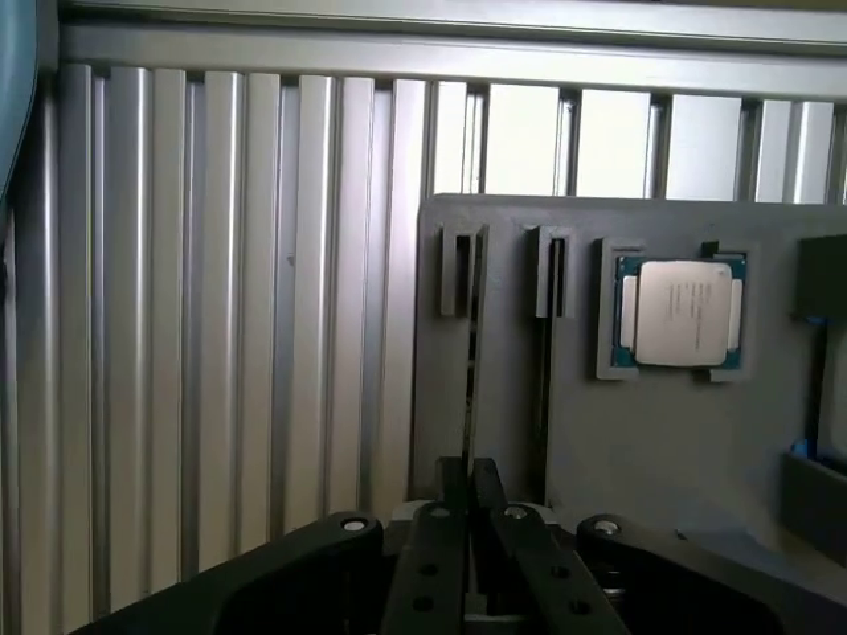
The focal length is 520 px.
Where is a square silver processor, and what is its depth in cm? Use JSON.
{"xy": [683, 314], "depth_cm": 20.8}
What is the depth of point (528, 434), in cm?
22.4
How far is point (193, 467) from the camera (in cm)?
23.1
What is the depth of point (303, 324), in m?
0.226
